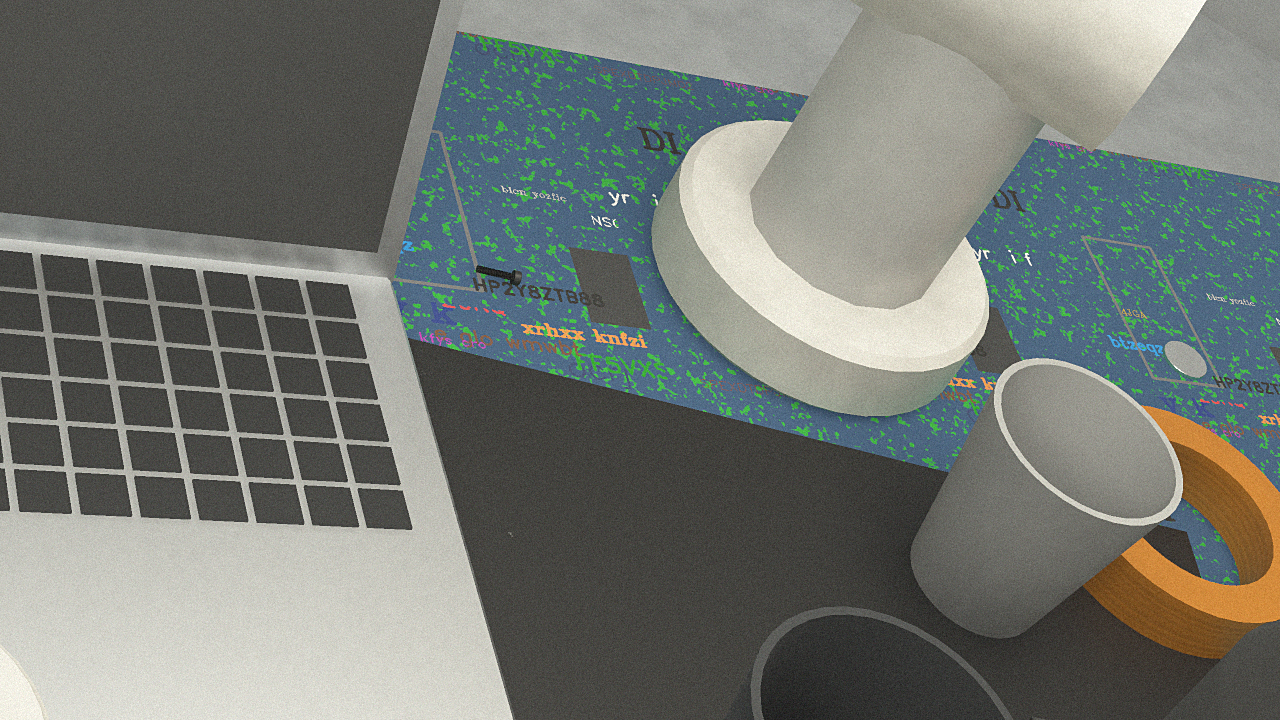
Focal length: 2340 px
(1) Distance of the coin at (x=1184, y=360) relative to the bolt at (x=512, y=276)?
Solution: 338 mm
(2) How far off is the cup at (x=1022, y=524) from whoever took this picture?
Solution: 831 mm
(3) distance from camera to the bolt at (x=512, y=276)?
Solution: 901 mm
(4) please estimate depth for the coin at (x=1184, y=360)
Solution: 1061 mm
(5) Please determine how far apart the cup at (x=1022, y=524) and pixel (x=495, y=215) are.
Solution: 245 mm
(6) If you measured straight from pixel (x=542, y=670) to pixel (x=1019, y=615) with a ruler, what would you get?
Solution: 196 mm
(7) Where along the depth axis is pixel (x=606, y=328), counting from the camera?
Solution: 910 mm
